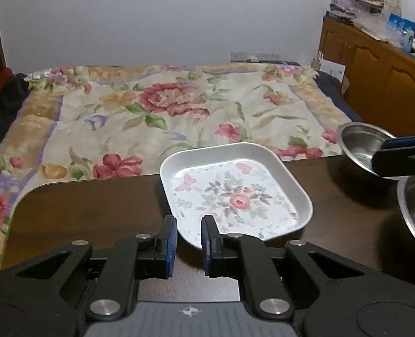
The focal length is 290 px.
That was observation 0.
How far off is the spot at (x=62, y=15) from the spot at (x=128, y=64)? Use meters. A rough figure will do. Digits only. 0.6
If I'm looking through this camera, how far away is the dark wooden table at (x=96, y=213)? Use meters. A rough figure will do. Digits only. 0.3
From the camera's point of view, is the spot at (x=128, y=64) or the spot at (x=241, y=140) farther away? spot at (x=128, y=64)
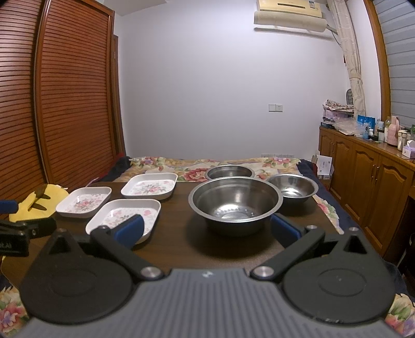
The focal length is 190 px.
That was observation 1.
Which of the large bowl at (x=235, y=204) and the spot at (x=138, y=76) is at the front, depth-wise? large bowl at (x=235, y=204)
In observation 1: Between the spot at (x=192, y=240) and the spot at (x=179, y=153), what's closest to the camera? spot at (x=192, y=240)
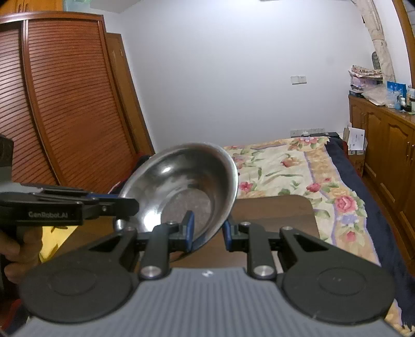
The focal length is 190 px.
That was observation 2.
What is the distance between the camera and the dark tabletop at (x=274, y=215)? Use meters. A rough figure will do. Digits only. 0.4
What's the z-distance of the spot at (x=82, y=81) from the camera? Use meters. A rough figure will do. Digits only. 1.0
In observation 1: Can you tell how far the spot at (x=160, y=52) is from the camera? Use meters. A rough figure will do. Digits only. 2.0
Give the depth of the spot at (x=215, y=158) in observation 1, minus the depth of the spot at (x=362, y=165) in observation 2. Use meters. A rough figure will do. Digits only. 0.9
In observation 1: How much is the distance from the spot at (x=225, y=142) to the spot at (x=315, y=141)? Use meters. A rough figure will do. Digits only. 1.1
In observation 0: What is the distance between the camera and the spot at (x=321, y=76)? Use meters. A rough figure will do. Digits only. 1.3
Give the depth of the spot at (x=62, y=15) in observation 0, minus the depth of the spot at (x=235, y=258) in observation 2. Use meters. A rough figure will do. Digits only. 1.3
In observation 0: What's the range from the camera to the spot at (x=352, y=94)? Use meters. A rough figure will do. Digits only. 1.8
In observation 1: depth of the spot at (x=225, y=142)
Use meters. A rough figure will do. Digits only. 2.3
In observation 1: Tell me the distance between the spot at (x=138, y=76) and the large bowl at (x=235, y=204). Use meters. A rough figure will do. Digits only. 2.3
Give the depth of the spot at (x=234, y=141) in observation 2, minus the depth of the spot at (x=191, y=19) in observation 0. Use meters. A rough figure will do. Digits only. 0.4
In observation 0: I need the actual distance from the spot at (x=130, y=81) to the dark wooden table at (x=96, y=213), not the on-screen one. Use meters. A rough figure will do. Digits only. 1.0
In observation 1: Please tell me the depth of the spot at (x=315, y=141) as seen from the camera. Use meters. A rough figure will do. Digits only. 2.1
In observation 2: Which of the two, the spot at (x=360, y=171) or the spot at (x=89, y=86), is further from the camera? spot at (x=360, y=171)
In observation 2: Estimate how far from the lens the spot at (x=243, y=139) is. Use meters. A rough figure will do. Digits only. 2.2
